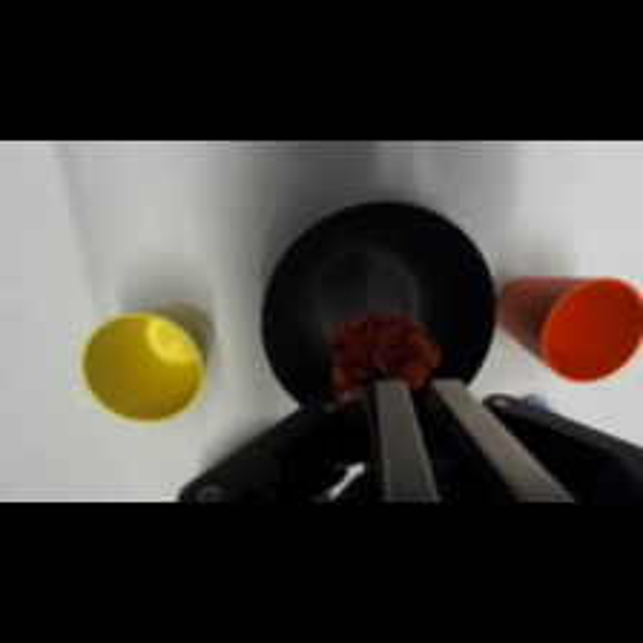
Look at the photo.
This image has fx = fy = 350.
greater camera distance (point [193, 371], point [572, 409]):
Point [572, 409]
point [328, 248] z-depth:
28 cm
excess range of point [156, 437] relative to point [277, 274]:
9 cm
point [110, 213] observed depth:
28 cm
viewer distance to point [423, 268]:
29 cm
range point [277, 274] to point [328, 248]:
6 cm
